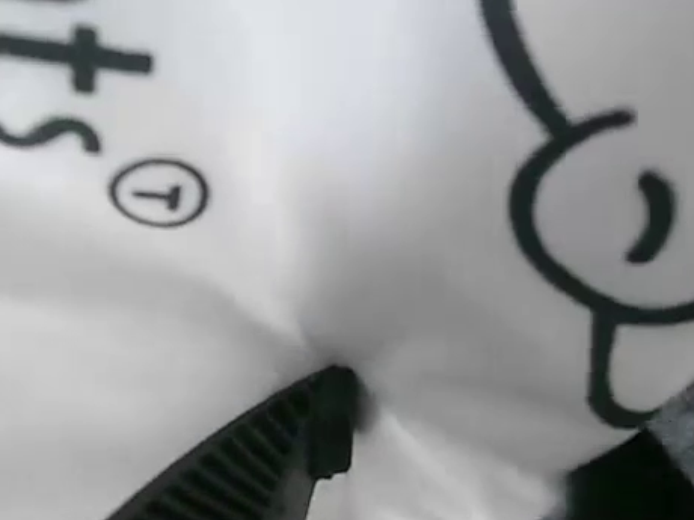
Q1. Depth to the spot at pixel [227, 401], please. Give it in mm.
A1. 132

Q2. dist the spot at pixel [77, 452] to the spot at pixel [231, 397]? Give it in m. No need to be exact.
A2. 0.04

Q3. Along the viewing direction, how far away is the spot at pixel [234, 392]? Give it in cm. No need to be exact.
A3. 13

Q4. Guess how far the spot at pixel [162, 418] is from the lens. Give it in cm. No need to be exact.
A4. 14

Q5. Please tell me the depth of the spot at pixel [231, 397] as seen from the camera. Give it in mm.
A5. 132

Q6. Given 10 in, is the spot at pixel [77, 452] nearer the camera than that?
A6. Yes.

